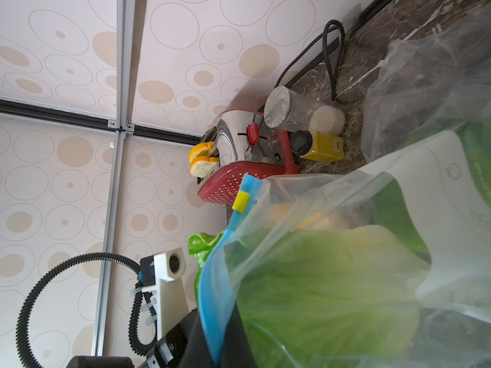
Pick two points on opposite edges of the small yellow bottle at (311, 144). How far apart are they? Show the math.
Actual size ≈ 10.7 cm
Edge pixels: (289, 141), (343, 150)
Size in pixels = √((343 - 289)² + (150 - 141)²) = 55 px
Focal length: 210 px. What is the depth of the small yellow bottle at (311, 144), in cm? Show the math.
Depth = focal length · actual size / size in pixels = 210 · 10.7 / 55 = 40.9 cm
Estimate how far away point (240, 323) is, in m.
0.072
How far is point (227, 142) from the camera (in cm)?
48.6
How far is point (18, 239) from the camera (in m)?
0.610
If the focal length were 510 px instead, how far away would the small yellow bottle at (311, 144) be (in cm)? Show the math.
Depth = focal length · actual size / size in pixels = 510 · 10.7 / 55 = 99.2 cm
